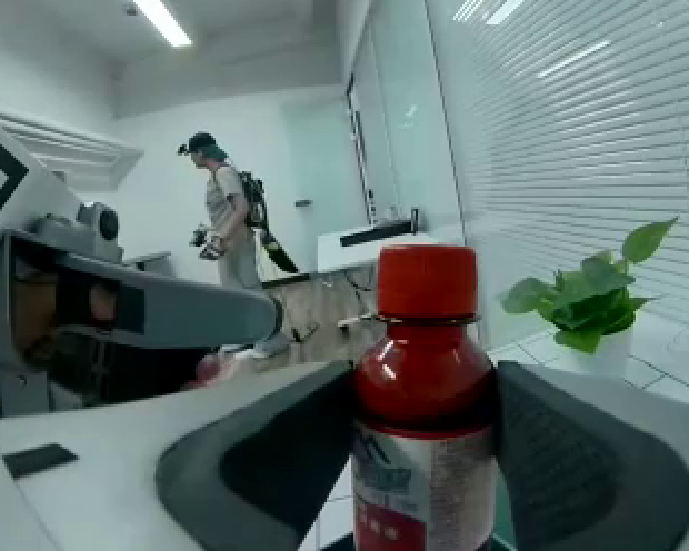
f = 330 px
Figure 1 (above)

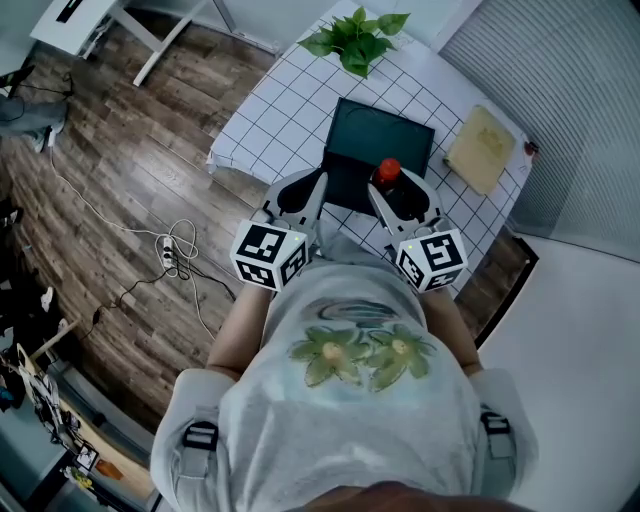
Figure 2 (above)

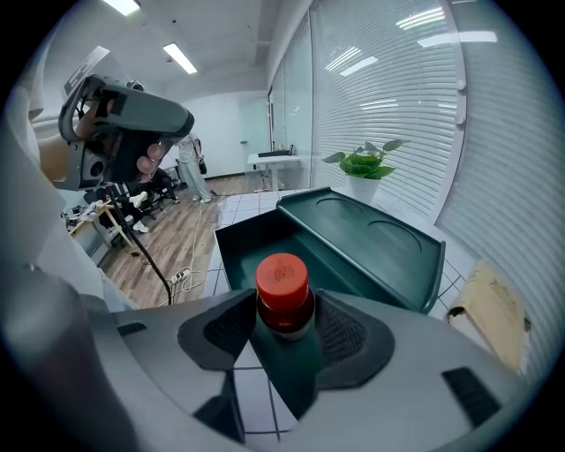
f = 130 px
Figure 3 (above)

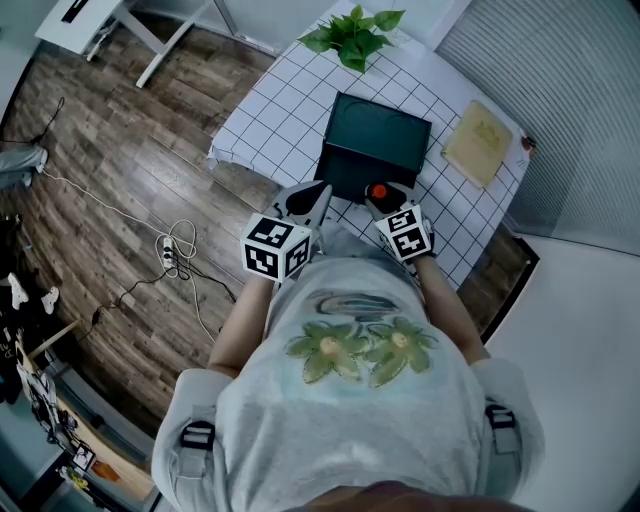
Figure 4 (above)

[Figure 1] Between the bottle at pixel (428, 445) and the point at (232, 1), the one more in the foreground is the bottle at pixel (428, 445).
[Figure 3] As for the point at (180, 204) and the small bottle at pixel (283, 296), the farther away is the point at (180, 204).
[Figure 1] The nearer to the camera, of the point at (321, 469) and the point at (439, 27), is the point at (321, 469).
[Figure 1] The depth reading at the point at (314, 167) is 4.1 m.
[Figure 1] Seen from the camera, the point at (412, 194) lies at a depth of 2.0 m.
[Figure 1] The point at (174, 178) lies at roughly 4.2 m from the camera.
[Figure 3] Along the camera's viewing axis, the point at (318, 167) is 1.1 m out.
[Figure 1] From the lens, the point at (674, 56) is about 0.3 m away.
